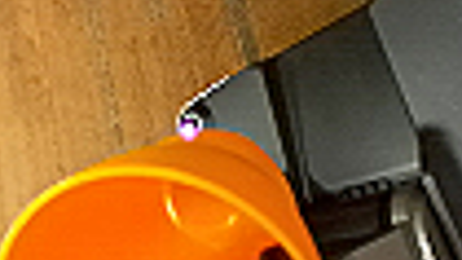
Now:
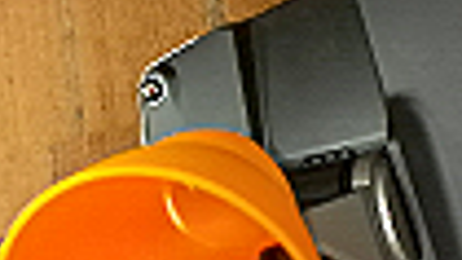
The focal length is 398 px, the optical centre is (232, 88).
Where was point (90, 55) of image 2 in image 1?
[125, 91]
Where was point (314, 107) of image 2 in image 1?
[347, 139]
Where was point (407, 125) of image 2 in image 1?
[438, 155]
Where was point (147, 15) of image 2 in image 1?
[176, 50]
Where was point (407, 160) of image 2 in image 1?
[442, 192]
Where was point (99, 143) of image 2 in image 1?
hidden
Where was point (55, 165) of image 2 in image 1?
hidden
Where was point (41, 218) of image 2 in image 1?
on the gripper
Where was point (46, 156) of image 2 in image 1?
hidden
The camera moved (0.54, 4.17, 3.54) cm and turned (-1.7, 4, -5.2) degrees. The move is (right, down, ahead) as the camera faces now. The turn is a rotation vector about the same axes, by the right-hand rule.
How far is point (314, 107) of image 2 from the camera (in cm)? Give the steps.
Match in image 1: (347, 139)
Lens distortion: small
With the camera's turn undone = (347, 139) rotated by (1.7, -4, 5.2) degrees = (313, 135)
Parallax in y = 135 - 107 = 28 px
Pixels from centre = 135 - 88 = 47 px
Depth = (focal length * move down - pixels from centre * move ahead) / parallax = (398 * 4.17 - 47 * 3.54) / 28 = (1659.66 - 166.38) / 28 = 1493.28 / 28 = 53.3 cm
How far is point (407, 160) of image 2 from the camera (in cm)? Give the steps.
Match in image 1: (442, 192)
Lens distortion: small
With the camera's turn undone = (442, 192) rotated by (1.7, -4, 5.2) degrees = (397, 193)
Parallax in y = 193 - 160 = 33 px
Pixels from centre = 193 - 88 = 105 px
Depth = (focal length * move down - pixels from centre * move ahead) / parallax = (398 * 4.17 - 105 * 3.54) / 33 = (1659.66 - 371.7) / 33 = 1287.96 / 33 = 39.0 cm
